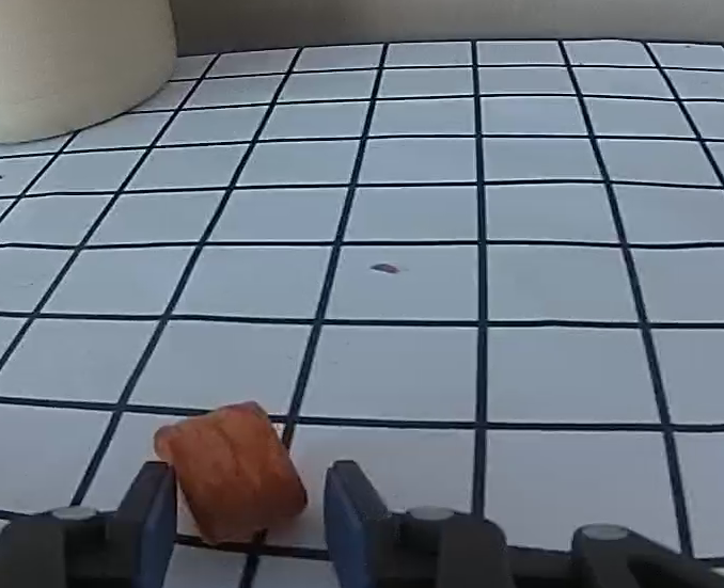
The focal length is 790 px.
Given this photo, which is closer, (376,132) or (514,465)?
(514,465)

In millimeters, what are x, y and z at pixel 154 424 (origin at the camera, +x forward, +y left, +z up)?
(204, 54, -35)

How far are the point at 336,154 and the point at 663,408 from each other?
0.177 meters

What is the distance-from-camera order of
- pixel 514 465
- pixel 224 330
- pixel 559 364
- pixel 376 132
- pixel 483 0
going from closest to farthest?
1. pixel 514 465
2. pixel 559 364
3. pixel 224 330
4. pixel 376 132
5. pixel 483 0

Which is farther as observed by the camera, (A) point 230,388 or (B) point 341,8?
(B) point 341,8

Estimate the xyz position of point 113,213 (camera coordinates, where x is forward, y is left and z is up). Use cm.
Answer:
(29.8, 9.6, 3.1)

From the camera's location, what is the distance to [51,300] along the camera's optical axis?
25.4 cm

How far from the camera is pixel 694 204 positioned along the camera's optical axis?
0.891ft

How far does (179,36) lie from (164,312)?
0.281 m

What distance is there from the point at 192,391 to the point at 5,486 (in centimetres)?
5.7

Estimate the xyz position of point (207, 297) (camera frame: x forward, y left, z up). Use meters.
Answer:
(0.249, 0.049, -0.001)

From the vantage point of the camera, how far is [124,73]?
1.206 ft

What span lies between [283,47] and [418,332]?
0.293 m

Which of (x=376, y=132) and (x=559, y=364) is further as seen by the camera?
(x=376, y=132)

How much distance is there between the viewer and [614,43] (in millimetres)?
408

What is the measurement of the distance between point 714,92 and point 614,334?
19.5 centimetres

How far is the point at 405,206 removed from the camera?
0.930ft

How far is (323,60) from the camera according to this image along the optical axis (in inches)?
16.24

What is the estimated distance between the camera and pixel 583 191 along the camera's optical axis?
0.283m

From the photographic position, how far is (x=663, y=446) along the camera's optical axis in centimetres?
18.4

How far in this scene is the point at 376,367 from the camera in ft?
0.710

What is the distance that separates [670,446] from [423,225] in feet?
0.398

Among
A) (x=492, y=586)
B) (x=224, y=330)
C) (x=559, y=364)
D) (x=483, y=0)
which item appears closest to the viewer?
(x=492, y=586)
